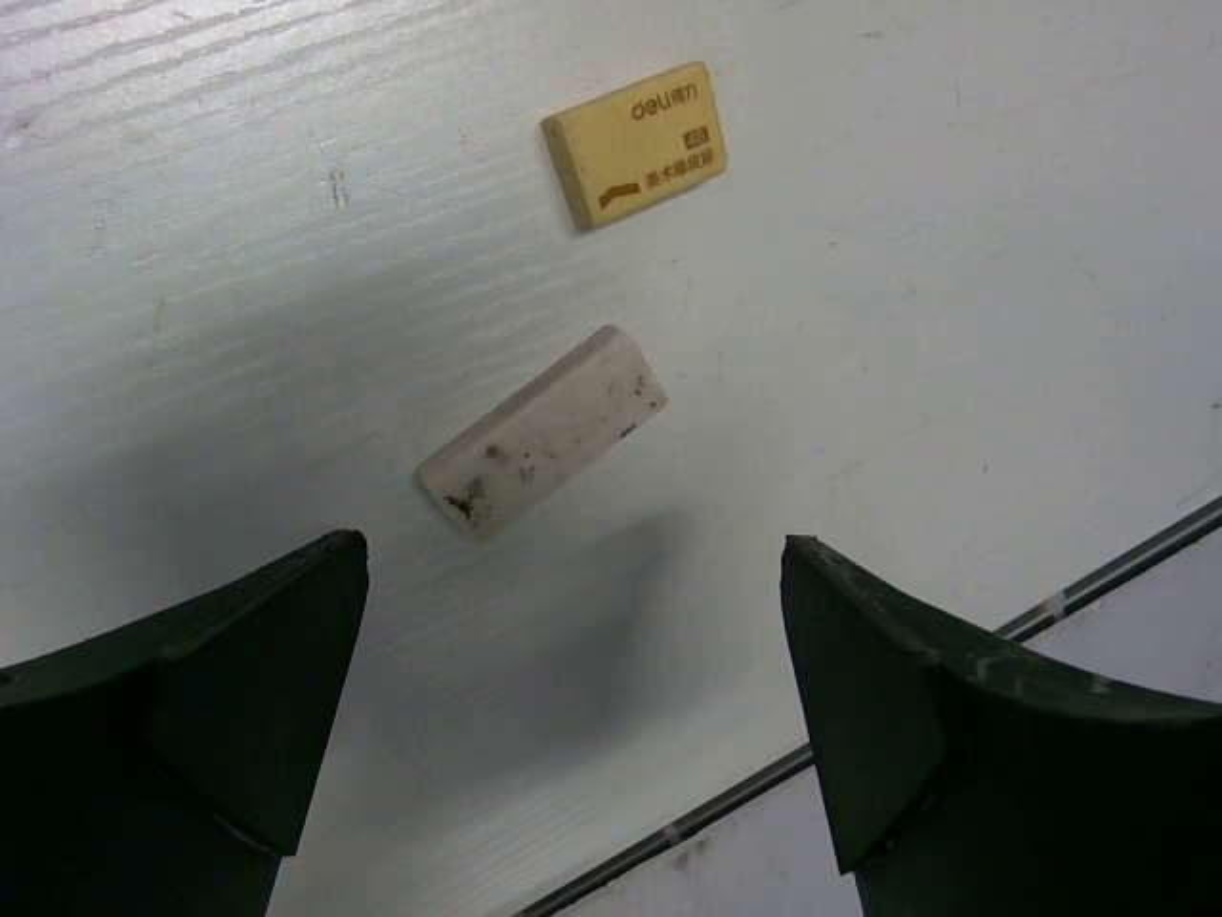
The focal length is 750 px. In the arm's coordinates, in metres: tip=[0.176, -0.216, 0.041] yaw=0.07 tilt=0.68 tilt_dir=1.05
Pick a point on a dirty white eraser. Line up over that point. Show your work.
Dirty white eraser: at (543, 428)
Spot straight below the gripper: (536, 513)
Offset right in the picture ≈ 0.001 m
Offset up in the picture ≈ 0.020 m
Picture right, in the arm's axes = (cos(yaw), sin(yaw)) = (cos(0.07), sin(0.07)) = (0.998, 0.070)
Picture up, in the arm's axes = (-sin(yaw), cos(yaw)) = (-0.070, 0.998)
Move = offset right × picture right + offset up × picture up = 0.001 × (0.998, 0.070) + 0.020 × (-0.070, 0.998) = (0.000, 0.020) m
Goal = tip + move = (0.176, -0.216) + (0.000, 0.020) = (0.176, -0.196) m
Length of the move = √(0.000² + 0.020²) = 0.02000 m
Already lined up (within 0.02 m)? 0.02000 ≥ 0.02, so no
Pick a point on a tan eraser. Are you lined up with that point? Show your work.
Tan eraser: at (634, 170)
Spot straight below the gripper: (536, 513)
Offset right in the picture ≈ 0.021 m
Offset up in the picture ≈ 0.071 m
Picture right, in the arm's axes = (cos(yaw), sin(yaw)) = (cos(0.07), sin(0.07)) = (0.998, 0.070)
Picture up, in the arm's axes = (-sin(yaw), cos(yaw)) = (-0.070, 0.998)
Move = offset right × picture right + offset up × picture up = 0.021 × (0.998, 0.070) + 0.071 × (-0.070, 0.998) = (0.016, 0.072) m
Goal = tip + move = (0.176, -0.216) + (0.016, 0.072) = (0.192, -0.144) m
Length of the move = √(0.016² + 0.072²) = 0.074 m
Lined up (within 0.02 m)? 0.074 ≥ 0.02, so no
